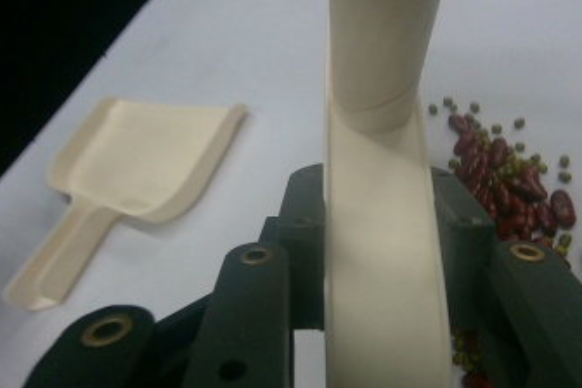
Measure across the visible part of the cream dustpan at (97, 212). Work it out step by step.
Real span ≈ 18.4 cm
Edges: (22, 307), (183, 105)
Span in pixels = √((183 - 22)² + (307 - 105)²) = 258 px
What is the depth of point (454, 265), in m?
0.079
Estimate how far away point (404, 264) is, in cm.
7.9
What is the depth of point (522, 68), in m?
0.206
